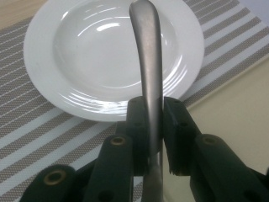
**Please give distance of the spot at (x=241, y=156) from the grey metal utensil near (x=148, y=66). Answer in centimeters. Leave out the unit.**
16.9

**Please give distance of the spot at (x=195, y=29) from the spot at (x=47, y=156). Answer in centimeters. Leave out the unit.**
22.6

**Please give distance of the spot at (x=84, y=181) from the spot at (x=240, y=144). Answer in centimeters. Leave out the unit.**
19.6

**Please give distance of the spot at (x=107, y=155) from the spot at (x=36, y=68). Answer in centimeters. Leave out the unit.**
17.7

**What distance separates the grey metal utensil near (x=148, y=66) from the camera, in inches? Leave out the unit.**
3.9

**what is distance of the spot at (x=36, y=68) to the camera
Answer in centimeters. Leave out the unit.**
20.0

